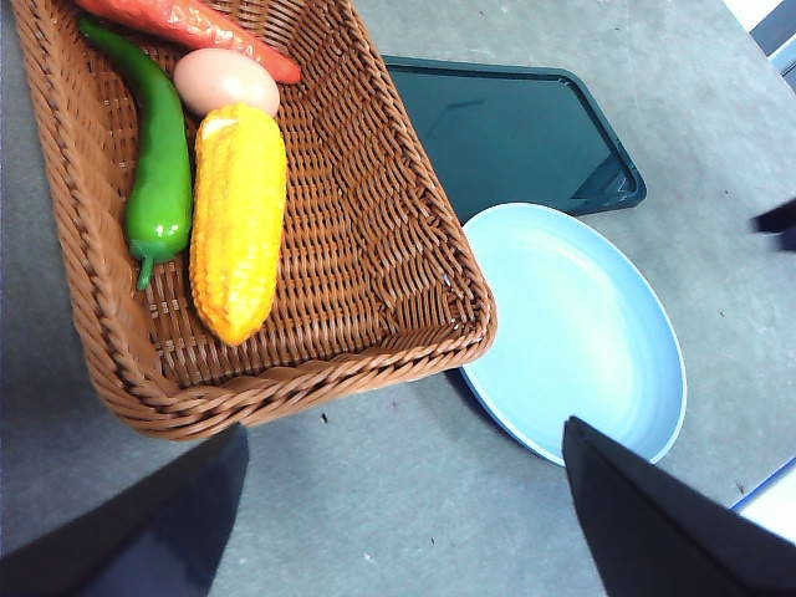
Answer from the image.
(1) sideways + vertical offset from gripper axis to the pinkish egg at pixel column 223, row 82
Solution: Left: 10.6cm, up: 7.3cm
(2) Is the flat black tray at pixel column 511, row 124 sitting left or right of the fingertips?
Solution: Right
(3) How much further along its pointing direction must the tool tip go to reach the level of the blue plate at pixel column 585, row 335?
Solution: 28.2cm
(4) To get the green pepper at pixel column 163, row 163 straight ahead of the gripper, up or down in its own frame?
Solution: Up
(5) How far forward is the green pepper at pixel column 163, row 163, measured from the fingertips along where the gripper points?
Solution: 18.9cm
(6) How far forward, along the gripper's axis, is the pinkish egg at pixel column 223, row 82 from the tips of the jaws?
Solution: 24.0cm
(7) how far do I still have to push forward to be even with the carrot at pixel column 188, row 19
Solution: 26.0cm
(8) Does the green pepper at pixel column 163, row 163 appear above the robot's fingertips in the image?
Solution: Yes
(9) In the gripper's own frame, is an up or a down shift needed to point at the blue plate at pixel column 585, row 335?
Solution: Down
